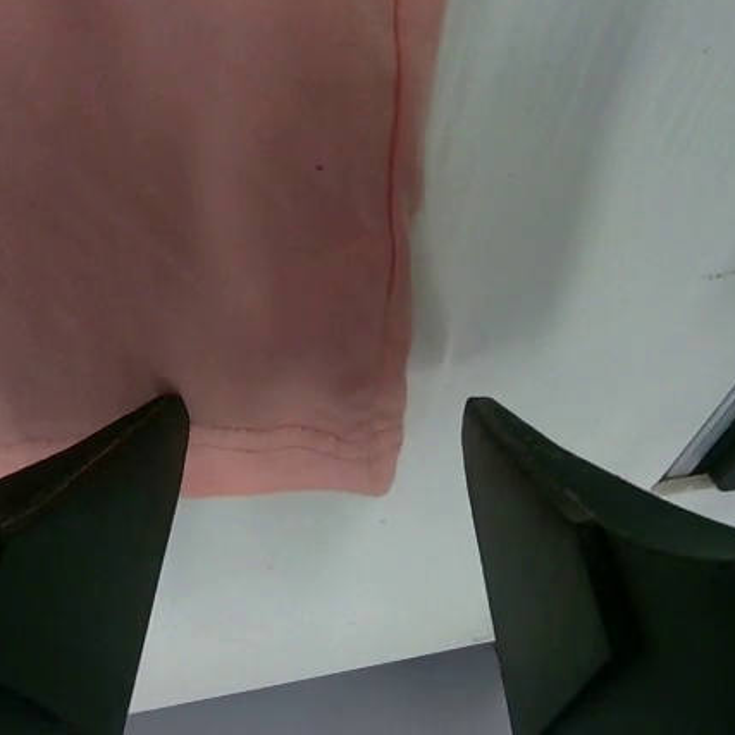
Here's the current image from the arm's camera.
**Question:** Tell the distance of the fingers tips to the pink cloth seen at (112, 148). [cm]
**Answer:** Roughly 7.1 centimetres.

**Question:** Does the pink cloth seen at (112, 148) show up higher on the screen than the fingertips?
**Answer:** Yes.

